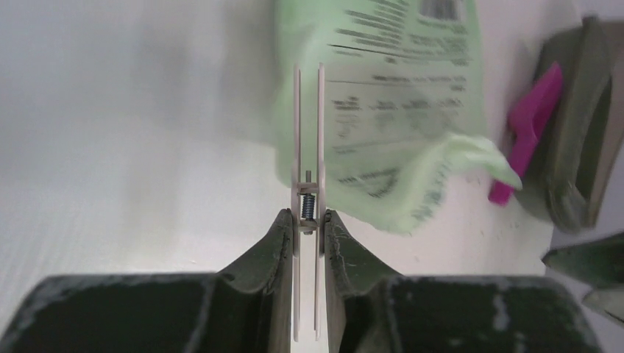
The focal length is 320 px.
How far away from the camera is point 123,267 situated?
0.186m

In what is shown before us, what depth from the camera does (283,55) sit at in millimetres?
208

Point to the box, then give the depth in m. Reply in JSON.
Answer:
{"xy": [581, 140], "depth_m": 0.473}

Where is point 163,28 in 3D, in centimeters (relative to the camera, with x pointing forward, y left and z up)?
(18.7, 8.9, 8.9)

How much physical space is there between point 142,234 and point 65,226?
0.126 ft

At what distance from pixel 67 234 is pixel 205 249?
0.078 metres

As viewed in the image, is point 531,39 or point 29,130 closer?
point 29,130

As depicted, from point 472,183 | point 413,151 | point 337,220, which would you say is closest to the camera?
point 337,220

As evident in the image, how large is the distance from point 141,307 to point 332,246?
69mm

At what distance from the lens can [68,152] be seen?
0.165 m

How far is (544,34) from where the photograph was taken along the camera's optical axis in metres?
0.559

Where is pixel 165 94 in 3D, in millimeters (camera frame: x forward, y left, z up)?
(192, 90, 51)

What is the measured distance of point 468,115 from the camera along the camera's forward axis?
0.342 meters

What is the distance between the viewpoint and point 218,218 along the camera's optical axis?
0.220 metres

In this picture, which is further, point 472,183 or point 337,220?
point 472,183

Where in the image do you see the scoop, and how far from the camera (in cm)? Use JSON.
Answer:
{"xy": [532, 121], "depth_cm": 46.3}

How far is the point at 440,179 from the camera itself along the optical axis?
21.0 centimetres

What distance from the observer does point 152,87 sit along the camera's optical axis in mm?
187

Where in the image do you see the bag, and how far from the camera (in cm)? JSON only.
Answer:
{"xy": [397, 111], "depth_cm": 28.6}

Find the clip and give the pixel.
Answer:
[321, 124]

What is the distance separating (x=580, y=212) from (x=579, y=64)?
0.820 ft
